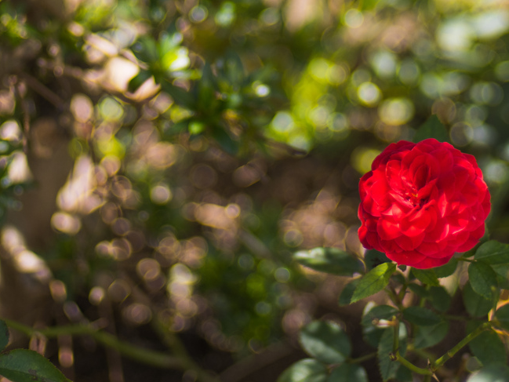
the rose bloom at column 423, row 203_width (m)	0.050
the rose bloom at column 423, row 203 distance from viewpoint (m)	0.296
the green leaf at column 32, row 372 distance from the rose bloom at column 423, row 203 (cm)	17.1
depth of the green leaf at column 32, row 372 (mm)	305
